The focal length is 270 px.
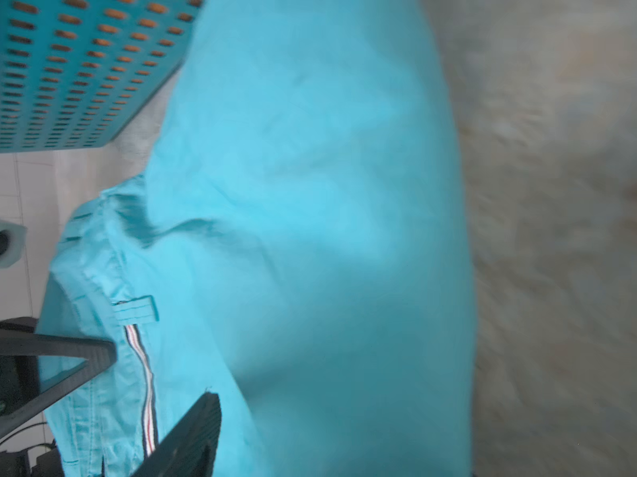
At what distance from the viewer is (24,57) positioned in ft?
0.419

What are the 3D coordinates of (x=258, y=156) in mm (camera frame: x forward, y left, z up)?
(76, 17, 22)

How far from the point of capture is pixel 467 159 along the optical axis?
0.077m

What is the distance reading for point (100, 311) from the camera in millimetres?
187

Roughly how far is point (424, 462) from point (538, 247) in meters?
0.058

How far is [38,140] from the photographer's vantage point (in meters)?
0.203

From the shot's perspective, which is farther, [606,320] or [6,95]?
[6,95]

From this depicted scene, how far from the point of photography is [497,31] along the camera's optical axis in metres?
0.073

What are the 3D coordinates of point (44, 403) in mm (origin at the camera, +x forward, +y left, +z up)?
(175, 193, -108)

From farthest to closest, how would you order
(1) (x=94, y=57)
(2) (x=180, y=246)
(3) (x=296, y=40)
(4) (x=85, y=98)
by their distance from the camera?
(4) (x=85, y=98) > (1) (x=94, y=57) > (2) (x=180, y=246) > (3) (x=296, y=40)

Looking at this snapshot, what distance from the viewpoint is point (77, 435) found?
0.184 m

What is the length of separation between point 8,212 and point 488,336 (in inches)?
29.24

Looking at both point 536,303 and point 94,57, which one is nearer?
point 536,303

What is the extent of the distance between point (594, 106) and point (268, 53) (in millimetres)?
77

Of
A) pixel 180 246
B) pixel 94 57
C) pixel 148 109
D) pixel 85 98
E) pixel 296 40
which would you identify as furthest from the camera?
pixel 148 109

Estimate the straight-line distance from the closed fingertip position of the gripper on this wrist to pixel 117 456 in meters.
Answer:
0.192

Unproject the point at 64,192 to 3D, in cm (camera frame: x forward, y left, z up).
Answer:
(42.7, 42.6, 7.1)

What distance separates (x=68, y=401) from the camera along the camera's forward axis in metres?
0.185

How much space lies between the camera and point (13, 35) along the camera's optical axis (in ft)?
0.379

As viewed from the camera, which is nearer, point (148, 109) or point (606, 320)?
point (606, 320)

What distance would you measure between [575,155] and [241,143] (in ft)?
0.280

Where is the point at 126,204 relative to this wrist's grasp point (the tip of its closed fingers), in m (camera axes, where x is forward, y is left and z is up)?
(0.056, 0.108, 0.072)

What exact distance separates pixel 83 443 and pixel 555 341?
284 mm

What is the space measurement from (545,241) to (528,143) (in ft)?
0.077

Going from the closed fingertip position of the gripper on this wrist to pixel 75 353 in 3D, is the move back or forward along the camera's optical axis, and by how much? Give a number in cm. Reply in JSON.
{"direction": "forward", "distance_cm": 8.9}

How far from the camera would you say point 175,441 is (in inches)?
2.56

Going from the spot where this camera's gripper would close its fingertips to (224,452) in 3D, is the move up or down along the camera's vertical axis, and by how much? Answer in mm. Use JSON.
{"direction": "down", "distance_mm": 34}
